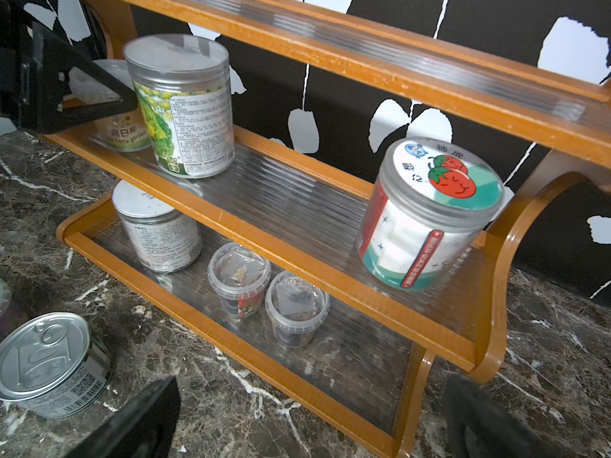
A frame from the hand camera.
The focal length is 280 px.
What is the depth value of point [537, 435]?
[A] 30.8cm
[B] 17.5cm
A

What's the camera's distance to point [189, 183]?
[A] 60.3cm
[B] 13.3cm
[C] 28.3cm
C

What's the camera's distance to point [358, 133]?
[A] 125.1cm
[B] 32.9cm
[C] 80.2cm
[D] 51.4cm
D

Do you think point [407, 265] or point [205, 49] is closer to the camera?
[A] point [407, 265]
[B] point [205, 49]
A

